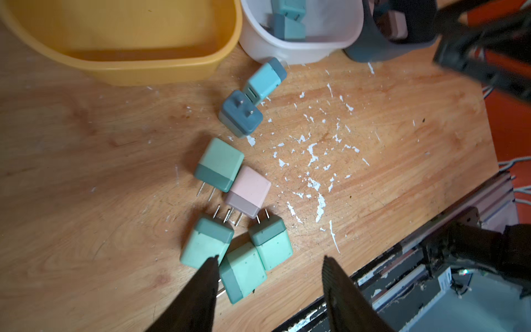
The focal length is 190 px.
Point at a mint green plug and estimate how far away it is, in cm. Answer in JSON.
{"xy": [270, 238], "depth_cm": 21.4}
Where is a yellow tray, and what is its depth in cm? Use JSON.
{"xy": [131, 42], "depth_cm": 19.5}
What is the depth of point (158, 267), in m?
0.195
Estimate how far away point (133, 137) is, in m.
0.193
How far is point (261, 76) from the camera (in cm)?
20.7
